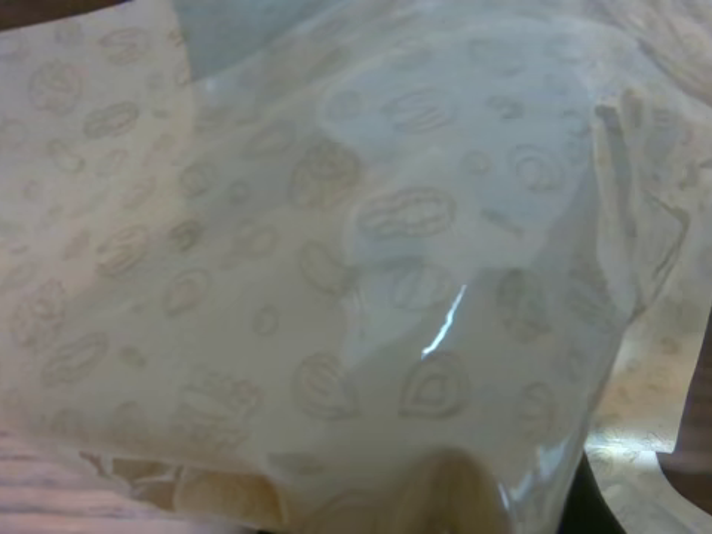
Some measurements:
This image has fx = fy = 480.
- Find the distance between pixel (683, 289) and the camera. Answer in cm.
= 9.3
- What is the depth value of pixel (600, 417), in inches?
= 3.9
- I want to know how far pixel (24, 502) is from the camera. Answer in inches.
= 4.4
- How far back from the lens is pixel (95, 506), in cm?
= 11.0
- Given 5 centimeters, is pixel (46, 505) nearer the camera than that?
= no
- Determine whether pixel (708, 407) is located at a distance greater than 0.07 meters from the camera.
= yes
